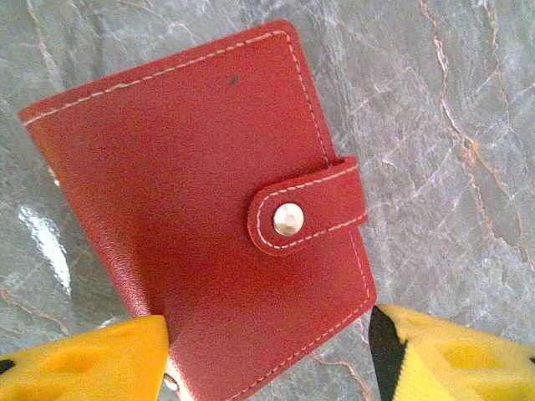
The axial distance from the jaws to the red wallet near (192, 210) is 0.3 in.
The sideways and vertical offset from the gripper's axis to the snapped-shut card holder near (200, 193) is 0.7 in to the left and 1.4 in up.
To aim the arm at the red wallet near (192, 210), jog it 0.8 in to the left and 1.2 in up.
